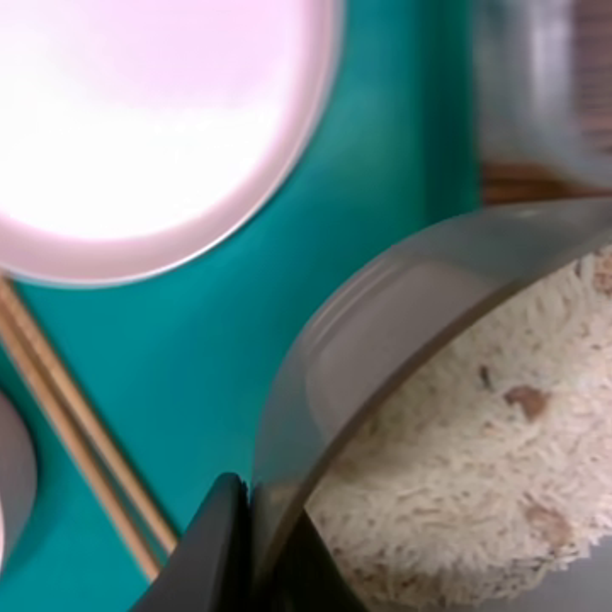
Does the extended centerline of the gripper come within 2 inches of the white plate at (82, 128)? no
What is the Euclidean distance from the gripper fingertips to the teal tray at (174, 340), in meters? About 0.140 meters.
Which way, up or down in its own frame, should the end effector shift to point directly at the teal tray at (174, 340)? Down.
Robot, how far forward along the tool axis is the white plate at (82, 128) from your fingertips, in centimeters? 15.3 centimeters.
